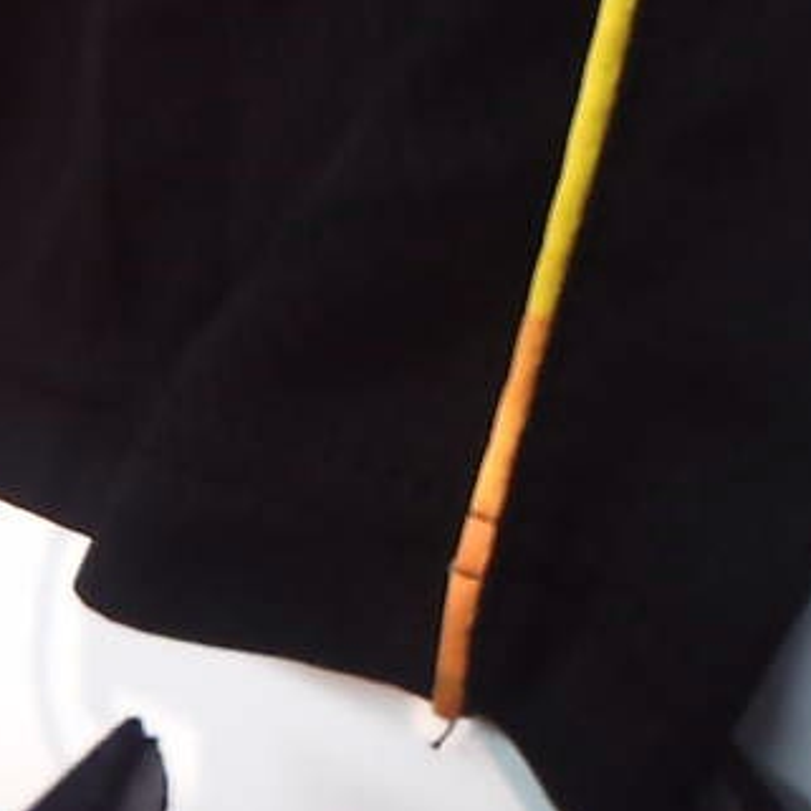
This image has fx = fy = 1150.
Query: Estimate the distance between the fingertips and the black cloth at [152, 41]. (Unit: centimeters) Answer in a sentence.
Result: Right now, the black cloth at [152, 41] is 9.0 cm from the gripper tips.
